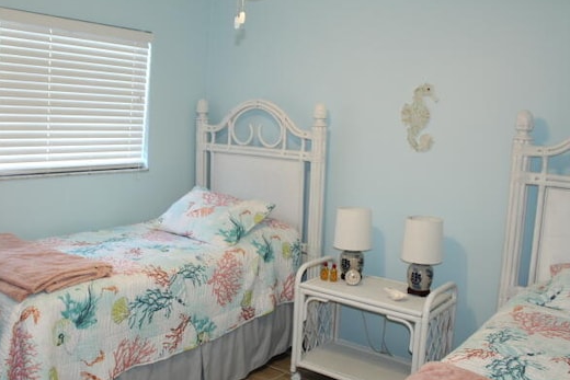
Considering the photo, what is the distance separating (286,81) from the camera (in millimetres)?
3687

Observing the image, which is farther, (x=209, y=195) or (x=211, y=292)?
(x=209, y=195)

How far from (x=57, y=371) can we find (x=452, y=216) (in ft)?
6.93

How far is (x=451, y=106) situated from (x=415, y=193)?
1.70ft

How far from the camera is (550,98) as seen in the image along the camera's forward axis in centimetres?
279

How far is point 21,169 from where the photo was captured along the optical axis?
9.95 ft

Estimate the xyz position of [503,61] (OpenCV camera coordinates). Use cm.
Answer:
(111, -65, 290)

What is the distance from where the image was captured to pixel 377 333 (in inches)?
134

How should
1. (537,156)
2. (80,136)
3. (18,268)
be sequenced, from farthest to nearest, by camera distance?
(80,136)
(537,156)
(18,268)

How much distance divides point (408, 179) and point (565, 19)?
1111 mm

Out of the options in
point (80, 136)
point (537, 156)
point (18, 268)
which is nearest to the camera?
point (18, 268)

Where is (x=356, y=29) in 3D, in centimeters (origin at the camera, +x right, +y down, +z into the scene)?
(43, -96, 337)

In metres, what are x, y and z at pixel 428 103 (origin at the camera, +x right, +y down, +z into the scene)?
(0.79, -0.48, 3.14)

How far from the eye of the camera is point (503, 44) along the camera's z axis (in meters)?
2.90

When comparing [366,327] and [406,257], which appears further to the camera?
[366,327]

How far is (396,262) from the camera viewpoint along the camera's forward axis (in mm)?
3326

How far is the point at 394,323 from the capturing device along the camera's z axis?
11.0 feet

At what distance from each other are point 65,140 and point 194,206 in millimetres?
837

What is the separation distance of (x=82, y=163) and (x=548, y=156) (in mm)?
2550

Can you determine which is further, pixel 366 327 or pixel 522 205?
pixel 366 327

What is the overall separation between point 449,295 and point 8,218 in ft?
7.77

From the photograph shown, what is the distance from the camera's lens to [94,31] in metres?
3.26

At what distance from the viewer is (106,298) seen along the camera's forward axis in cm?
235
